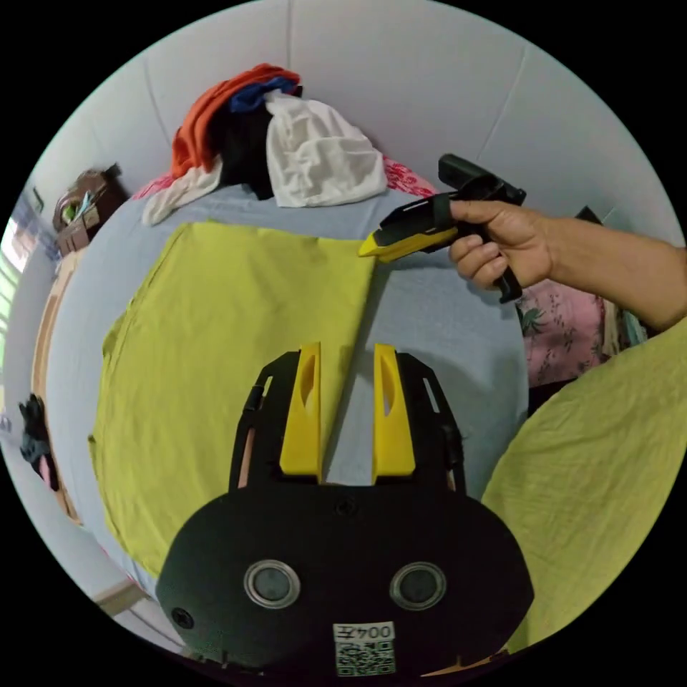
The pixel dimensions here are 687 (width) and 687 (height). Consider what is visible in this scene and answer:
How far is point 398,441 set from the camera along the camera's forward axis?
7.1cm

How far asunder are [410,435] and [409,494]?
0.03m

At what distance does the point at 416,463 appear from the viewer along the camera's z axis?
0.06 meters

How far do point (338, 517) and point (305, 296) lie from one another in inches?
10.57

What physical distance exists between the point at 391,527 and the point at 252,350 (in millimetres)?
260

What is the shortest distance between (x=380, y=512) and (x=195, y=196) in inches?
29.57

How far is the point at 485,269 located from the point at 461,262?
0.090 ft

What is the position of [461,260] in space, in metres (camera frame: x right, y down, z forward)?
(0.125, -0.100, 0.191)

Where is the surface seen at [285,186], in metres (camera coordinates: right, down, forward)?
(-0.138, -0.362, 0.345)

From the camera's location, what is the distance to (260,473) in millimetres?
59

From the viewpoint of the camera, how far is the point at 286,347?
25.6cm

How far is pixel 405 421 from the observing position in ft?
0.26

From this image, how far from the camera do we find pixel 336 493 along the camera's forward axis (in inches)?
1.96

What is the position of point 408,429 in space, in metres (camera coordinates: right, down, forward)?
(0.024, 0.031, 0.075)

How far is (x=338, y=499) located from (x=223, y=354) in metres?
0.27

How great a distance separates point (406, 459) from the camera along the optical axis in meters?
0.07

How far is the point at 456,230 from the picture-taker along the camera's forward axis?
0.19 metres

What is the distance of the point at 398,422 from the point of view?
78 millimetres
